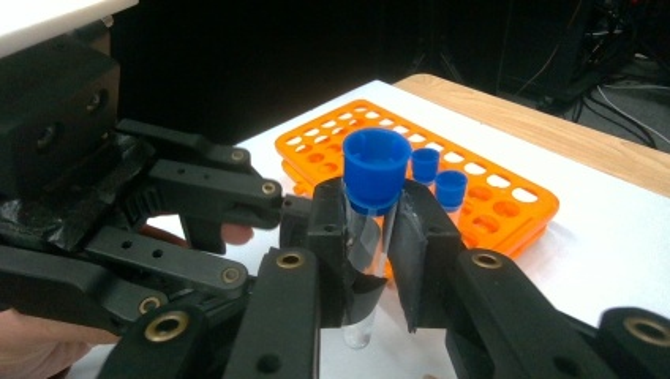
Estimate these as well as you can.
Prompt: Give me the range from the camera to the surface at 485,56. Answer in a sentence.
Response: The z-distance from the camera to the surface at 485,56 is 1.4 meters.

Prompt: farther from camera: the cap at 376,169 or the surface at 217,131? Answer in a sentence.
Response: When the cap at 376,169 and the surface at 217,131 are compared by camera distance, the farther is the surface at 217,131.

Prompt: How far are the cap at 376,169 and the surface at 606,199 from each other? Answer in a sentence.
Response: Between the cap at 376,169 and the surface at 606,199, the distance is 0.3 meters.

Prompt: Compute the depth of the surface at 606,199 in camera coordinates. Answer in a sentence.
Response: The surface at 606,199 has a depth from the camera of 0.3 meters.

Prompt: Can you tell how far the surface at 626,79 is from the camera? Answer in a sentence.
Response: The distance from the camera to the surface at 626,79 is 1.6 meters.

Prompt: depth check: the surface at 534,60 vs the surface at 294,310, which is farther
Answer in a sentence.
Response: As for the surface at 534,60 and the surface at 294,310, the farther away is the surface at 534,60.

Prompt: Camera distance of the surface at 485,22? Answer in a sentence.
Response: Seen from the camera, the surface at 485,22 lies at a depth of 1.3 meters.

